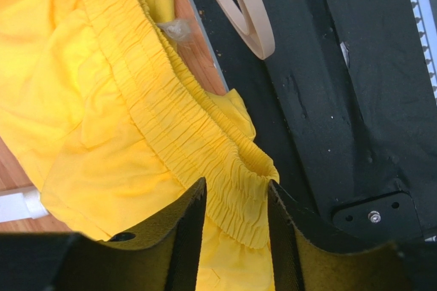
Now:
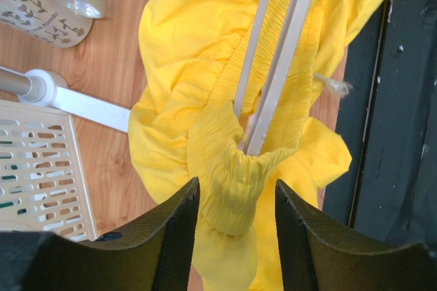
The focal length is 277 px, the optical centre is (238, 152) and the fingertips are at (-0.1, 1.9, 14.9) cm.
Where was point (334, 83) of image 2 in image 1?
[172, 25]
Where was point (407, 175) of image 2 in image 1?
[339, 94]
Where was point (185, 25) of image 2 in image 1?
out of view
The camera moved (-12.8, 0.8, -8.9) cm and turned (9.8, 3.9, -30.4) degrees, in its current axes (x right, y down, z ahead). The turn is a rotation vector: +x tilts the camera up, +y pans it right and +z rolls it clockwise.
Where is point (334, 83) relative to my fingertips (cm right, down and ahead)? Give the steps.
Match in image 1: (172, 25)
Lens distortion: small
Without the rotation = (172, 25) rotated by (-9.8, -3.9, 30.4) degrees = (216, 57)
Disparity in x = 216 - 334 = -118 px
Pixels from centre = 216 - 238 = -22 px
Depth = (focal length * move right - pixels from centre * move ahead) / disparity = (277 * (-12.8) - (-22) * (-8.9)) / (-118) = (-3545.6 - 195.8) / (-118) = -3741.4 / (-118) = 31.7 cm
Right of the camera = (x - centre x) * depth / focal length = (334 - 238) * 31.7 / 277 = 11.0 cm
Down from the camera = (y - centre y) * depth / focal length = (83 - 152) * 31.7 / 277 = -7.9 cm
From the fingertips = (right, down, depth) - fingertips = (11.0, -7.9, 31.7) - (-0.1, 1.9, 14.9) = (11.1, -9.8, 16.8) cm
Between the fingers? no
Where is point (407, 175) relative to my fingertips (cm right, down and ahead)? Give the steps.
Match in image 1: (339, 94)
Lens distortion: small
Without the rotation = (339, 94) rotated by (-9.8, -3.9, 30.4) degrees = (321, 193)
Disparity in x = 321 - 407 = -86 px
Pixels from centre = 321 - 238 = 83 px
Depth = (focal length * move right - pixels from centre * move ahead) / disparity = (277 * (-12.8) - 83 * (-8.9)) / (-86) = (-3545.6 - (-738.7)) / (-86) = -2806.9 / (-86) = 32.6 cm
Right of the camera ≈ 20.0 cm
Down from the camera ≈ 2.8 cm
From the fingertips = (right, down, depth) - fingertips = (20.0, 2.8, 32.6) - (-0.1, 1.9, 14.9) = (20.1, 0.9, 17.7) cm
Between the fingers? no
